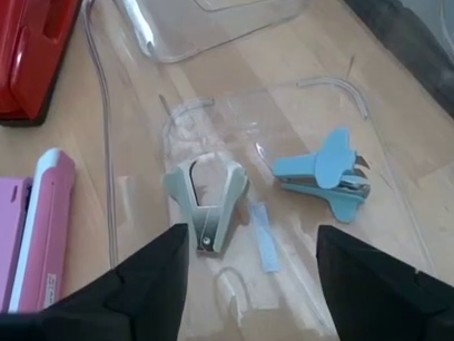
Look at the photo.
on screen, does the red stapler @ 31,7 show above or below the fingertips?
Above.
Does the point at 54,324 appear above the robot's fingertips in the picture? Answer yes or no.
No.
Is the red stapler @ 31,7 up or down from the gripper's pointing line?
Up.
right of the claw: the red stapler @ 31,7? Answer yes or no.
No.
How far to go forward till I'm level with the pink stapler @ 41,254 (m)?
Roughly 0.077 metres.
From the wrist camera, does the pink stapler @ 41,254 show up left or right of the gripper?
Left.
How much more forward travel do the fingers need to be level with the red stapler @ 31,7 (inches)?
Roughly 7.5 inches.
